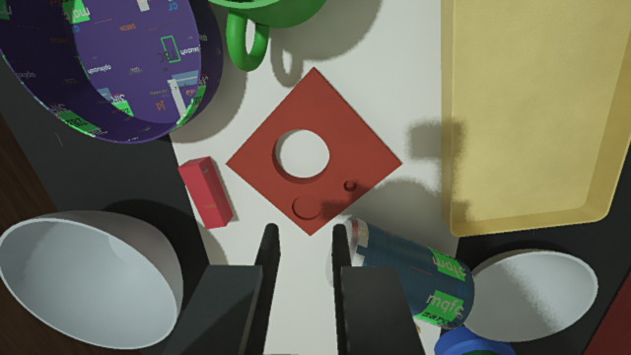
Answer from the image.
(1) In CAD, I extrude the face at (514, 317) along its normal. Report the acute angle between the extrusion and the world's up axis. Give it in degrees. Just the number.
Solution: 44
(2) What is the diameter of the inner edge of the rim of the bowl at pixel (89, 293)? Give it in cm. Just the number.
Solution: 15.5
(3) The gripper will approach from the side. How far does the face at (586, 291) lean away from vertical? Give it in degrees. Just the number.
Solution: 28
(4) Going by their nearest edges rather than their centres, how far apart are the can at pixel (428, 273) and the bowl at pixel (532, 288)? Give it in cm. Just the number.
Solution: 0.9
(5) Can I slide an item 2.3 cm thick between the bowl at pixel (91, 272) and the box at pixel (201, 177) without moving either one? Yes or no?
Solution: Yes
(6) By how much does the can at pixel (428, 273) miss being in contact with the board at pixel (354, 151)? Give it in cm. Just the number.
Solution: 1.0
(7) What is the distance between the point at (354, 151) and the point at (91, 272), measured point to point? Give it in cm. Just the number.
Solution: 31.9
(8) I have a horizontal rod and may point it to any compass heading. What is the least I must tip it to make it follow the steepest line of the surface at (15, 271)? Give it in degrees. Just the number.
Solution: 78
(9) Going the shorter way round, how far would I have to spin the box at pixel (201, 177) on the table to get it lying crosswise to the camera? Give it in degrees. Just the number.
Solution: 78
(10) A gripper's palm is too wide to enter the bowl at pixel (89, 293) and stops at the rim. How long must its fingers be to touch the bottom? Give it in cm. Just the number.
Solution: 6.4
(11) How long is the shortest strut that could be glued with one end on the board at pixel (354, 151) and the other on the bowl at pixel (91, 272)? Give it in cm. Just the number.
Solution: 9.3
